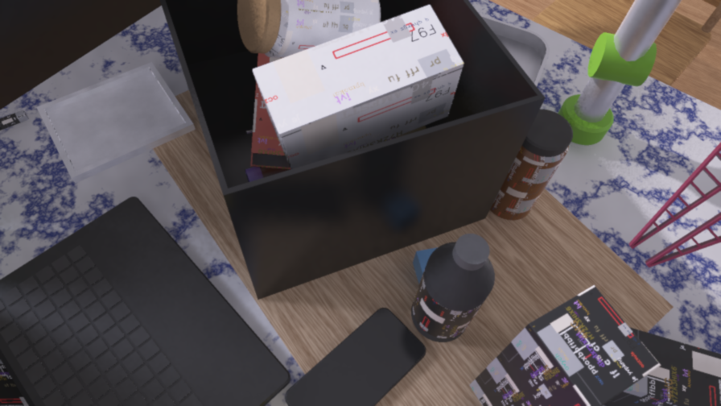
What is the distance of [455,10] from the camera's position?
0.565 metres

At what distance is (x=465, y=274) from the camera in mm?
462

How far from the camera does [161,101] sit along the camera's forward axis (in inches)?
28.99

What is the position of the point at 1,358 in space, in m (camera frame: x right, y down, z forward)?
(-0.366, 0.158, 0.527)

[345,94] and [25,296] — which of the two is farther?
[25,296]

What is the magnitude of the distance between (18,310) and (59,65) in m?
0.467

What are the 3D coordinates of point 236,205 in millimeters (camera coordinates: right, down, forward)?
(-101, 2, 421)

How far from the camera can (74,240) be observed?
60.7cm

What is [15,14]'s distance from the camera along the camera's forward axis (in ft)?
2.463

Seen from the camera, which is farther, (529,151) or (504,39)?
(504,39)

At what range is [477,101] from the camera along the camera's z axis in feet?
1.906

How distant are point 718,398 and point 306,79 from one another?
1.585ft

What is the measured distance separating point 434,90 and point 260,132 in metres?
0.214

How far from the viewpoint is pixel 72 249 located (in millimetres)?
600

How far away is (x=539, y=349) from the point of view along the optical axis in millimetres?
384

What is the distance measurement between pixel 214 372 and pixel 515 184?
0.388 meters

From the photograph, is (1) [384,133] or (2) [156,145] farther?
(2) [156,145]
